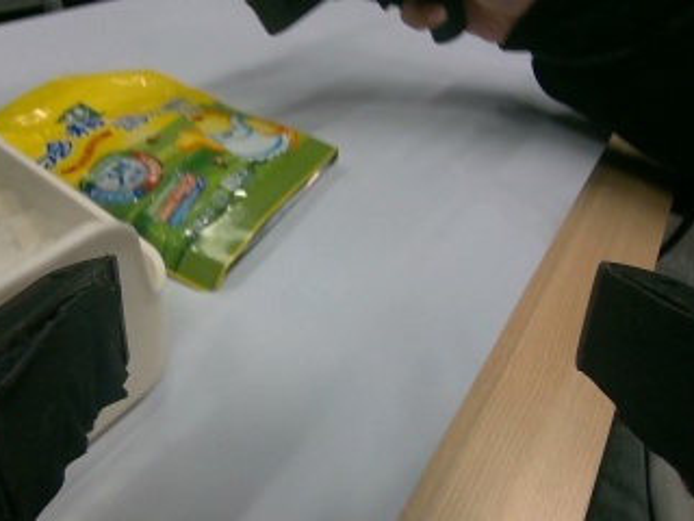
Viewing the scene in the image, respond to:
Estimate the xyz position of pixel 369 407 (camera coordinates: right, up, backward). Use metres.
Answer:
(0.009, -0.057, -0.186)

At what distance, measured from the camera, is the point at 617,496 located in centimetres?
21.0

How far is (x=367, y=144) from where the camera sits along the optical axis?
326 millimetres

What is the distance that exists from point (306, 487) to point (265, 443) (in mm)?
21

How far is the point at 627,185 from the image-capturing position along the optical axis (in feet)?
1.223

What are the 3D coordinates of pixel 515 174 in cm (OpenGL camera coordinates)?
(11.1, 5.7, -32.2)

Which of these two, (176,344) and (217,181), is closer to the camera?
(176,344)

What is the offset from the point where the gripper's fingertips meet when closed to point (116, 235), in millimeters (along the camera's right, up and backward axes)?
(-51, 13, 14)

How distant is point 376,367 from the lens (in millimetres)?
199

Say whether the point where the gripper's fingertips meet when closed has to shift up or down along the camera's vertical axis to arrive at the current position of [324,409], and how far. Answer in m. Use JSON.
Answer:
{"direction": "down", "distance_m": 0.050}

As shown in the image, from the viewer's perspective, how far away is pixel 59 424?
65mm

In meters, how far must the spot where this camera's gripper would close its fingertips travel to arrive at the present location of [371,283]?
0.120

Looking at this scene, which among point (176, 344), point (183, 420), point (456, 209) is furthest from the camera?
point (456, 209)

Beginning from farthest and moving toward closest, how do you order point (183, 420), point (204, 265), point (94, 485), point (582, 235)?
point (582, 235) → point (204, 265) → point (183, 420) → point (94, 485)

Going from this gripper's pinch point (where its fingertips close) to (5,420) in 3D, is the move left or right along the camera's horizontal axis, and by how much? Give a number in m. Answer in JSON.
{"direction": "left", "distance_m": 0.042}

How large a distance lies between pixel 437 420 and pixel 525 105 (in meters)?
0.307

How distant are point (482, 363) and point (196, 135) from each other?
0.197 metres

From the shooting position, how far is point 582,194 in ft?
1.165

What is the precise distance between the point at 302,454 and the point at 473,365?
0.085 meters

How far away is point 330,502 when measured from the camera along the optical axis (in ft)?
0.518

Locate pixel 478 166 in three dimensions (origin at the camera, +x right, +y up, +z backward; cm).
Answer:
(8.7, 6.3, -32.4)

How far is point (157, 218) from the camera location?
0.219 metres

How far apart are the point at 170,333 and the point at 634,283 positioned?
0.553ft

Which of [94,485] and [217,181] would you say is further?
[217,181]

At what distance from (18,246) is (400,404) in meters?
0.188

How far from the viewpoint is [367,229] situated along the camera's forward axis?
262 mm

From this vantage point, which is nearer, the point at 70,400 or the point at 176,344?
the point at 70,400
